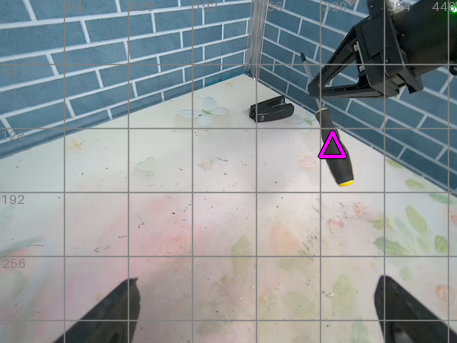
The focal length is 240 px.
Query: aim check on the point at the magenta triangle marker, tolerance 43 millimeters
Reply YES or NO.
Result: NO
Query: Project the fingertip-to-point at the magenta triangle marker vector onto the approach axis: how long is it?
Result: 170 millimeters
